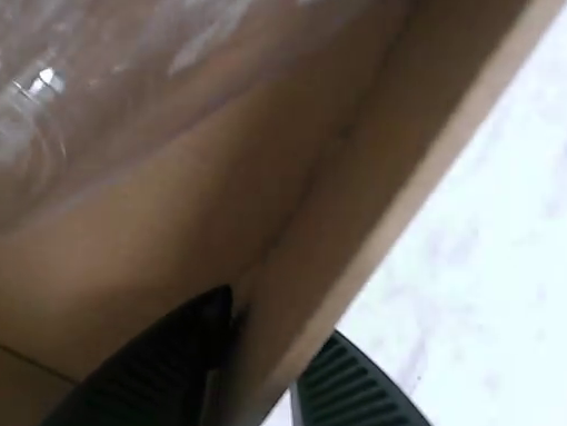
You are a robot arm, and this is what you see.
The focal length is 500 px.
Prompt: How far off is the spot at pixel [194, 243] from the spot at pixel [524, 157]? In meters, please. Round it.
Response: I get 0.09 m.

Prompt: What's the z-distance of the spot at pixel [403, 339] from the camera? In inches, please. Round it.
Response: Depth: 6 in.

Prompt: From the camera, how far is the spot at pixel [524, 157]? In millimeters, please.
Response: Looks like 141 mm.

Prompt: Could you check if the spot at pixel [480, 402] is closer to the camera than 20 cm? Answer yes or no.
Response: Yes.

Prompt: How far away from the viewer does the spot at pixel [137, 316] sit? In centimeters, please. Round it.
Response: 15 cm from the camera.

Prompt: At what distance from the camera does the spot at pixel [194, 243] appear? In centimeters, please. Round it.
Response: About 14 cm from the camera.

